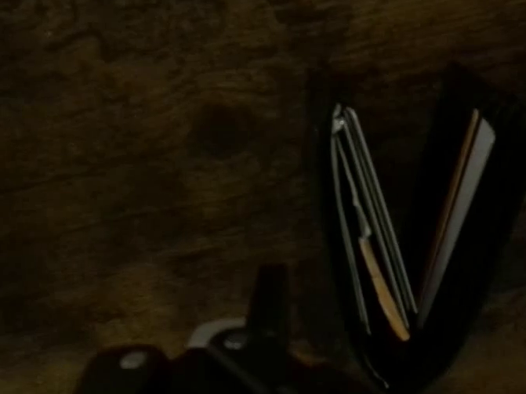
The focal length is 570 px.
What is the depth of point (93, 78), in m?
0.262
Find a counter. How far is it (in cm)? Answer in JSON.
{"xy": [30, 150], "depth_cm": 27.9}
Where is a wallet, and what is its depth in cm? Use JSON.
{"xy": [481, 246], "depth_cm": 19.4}
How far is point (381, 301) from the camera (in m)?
0.202
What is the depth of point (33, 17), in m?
0.253
